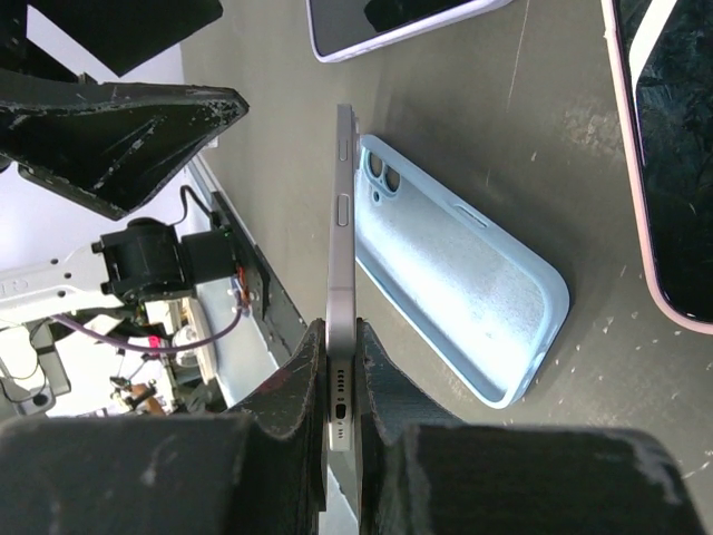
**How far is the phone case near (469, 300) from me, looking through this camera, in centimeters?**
20.6 centimeters

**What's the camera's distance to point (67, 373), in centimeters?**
87.5 centimeters

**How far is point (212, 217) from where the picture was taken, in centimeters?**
59.9 centimeters

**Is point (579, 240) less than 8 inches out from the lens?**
yep

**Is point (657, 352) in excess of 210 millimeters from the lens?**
nope

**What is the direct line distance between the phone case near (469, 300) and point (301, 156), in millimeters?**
192 millimeters

